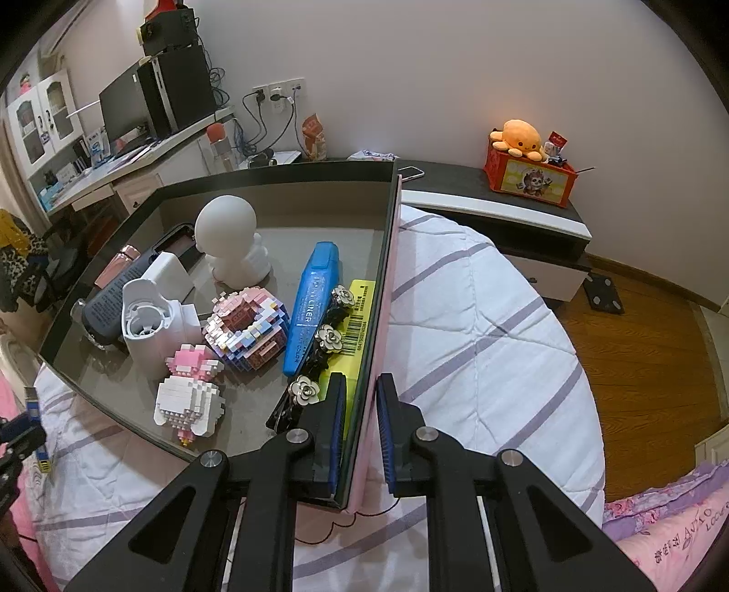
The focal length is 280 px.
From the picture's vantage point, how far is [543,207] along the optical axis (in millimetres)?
798

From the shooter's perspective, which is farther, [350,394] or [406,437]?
[350,394]

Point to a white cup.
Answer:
(151,326)

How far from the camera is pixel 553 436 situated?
0.12 meters

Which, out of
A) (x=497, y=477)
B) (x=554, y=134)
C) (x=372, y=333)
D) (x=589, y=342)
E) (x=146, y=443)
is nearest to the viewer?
(x=497, y=477)

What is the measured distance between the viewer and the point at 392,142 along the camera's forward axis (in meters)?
1.00

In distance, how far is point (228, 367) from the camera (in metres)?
0.16

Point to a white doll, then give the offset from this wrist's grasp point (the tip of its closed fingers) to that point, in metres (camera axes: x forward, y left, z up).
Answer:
(230, 242), offset (0.042, 0.087, 0.084)

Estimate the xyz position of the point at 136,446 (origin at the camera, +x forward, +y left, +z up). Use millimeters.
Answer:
(132, 154, -93)

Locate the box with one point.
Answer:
(381, 319)

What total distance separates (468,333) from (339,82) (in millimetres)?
1124

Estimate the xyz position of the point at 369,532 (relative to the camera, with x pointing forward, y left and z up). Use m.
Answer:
(0.106, -0.005, -0.107)

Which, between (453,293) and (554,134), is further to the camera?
(554,134)

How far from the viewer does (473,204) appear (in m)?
0.81

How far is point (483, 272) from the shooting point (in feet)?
0.66

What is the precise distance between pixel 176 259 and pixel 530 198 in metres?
1.07

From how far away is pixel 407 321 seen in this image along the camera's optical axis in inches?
7.01

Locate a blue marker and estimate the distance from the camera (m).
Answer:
[312,301], 0.173 m

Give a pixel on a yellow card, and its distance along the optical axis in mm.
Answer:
(353,328), 159 mm

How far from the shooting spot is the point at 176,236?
22.3 centimetres

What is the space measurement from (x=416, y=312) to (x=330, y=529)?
0.460ft

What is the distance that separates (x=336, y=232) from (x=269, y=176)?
3.39 inches
